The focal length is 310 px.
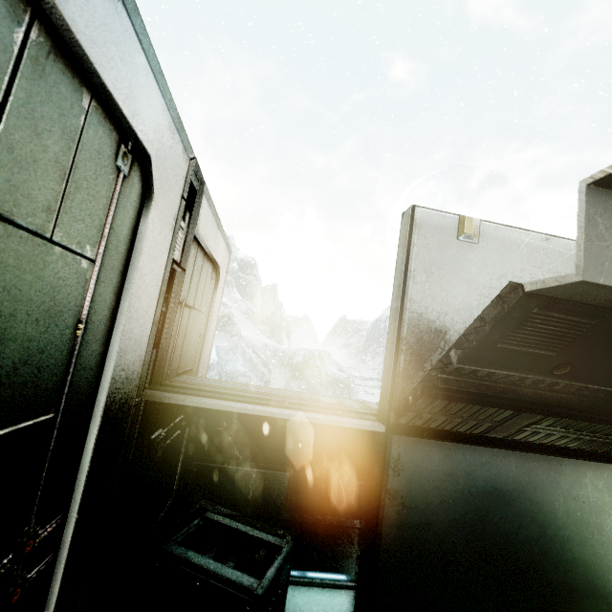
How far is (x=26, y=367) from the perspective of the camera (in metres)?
0.80

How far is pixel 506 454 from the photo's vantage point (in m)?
1.76

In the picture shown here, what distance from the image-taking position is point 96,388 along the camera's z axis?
3.81 ft

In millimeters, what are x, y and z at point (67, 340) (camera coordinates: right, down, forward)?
(-739, 108, 947)

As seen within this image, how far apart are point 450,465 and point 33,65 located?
2252 mm

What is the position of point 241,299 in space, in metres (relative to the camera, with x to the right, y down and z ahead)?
(-8.88, -0.86, 42.09)

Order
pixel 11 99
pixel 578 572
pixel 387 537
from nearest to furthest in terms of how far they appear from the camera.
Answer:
pixel 11 99 < pixel 387 537 < pixel 578 572

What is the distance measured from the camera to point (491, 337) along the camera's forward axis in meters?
1.05

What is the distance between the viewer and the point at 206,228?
7.29 ft

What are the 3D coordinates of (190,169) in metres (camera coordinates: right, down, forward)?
(-0.64, -0.75, 1.69)

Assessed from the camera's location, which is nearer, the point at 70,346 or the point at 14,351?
the point at 14,351

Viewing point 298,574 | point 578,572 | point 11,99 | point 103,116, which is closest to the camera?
point 11,99

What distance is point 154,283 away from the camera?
4.81 ft

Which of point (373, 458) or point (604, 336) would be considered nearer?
point (604, 336)

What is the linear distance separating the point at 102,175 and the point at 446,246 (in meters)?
1.75

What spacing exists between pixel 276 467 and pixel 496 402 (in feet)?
8.61

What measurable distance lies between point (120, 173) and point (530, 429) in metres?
2.16

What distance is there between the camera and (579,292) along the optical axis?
32.8 inches

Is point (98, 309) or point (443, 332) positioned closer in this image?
point (98, 309)

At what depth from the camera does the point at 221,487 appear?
3205 millimetres

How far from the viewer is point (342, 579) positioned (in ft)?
7.86

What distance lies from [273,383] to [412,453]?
2634 centimetres

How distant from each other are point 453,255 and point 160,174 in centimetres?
165
